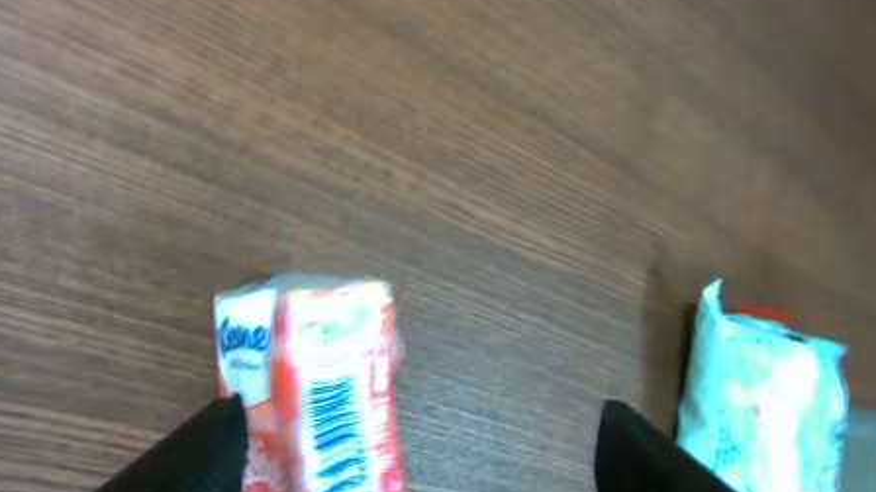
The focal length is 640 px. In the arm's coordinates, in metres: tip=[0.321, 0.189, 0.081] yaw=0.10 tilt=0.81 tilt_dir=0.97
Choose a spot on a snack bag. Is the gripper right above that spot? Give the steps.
Snack bag: pixel (306, 367)
Going straight down, the gripper lands at: (308, 395)
Offset right in the picture: about 0.000 m
Offset up in the picture: about 0.006 m
Picture right, in the arm's axes = (cos(yaw), sin(yaw)) = (cos(0.10), sin(0.10)) = (0.995, 0.100)
Picture up, in the arm's axes = (-sin(yaw), cos(yaw)) = (-0.100, 0.995)
Move = offset right * picture right + offset up * picture up = 0.000 * (0.995, 0.100) + 0.006 * (-0.100, 0.995) = (-0.001, 0.006) m
Goal = tip + move = (0.321, 0.189) + (-0.001, 0.006) = (0.320, 0.195) m
Length of the move = sqrt((-0.001)^2 + 0.006^2) = 0.006 m
Lined up (within 0.02 m)? 0.006 < 0.02, so yes
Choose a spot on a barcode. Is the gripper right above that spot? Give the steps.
Barcode: pixel (341, 491)
Going straight down, the gripper lands at: (308, 395)
Offset right in the picture: about 0.008 m
Offset up in the picture: about -0.019 m
Picture right, in the arm's axes = (cos(yaw), sin(yaw)) = (cos(0.10), sin(0.10)) = (0.995, 0.100)
Picture up, in the arm's axes = (-sin(yaw), cos(yaw)) = (-0.100, 0.995)
Move = offset right * picture right + offset up * picture up = 0.008 * (0.995, 0.100) + (-0.019) * (-0.100, 0.995) = (0.010, -0.018) m
Goal = tip + move = (0.321, 0.189) + (0.010, -0.018) = (0.331, 0.171) m
Length of the move = sqrt(0.010^2 + (-0.018)^2) = 0.021 m
Lined up (within 0.02 m)? 0.021 >= 0.02, so no
